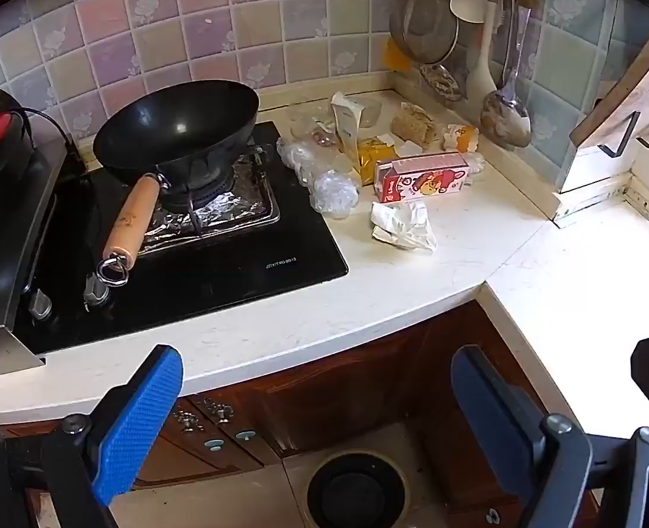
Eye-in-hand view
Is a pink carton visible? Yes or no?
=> Yes.
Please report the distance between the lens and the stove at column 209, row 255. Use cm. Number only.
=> 44.7
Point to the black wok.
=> column 178, row 125
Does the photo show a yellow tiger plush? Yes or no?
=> No.
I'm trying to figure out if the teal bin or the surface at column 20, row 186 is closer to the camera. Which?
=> Teal bin not found.
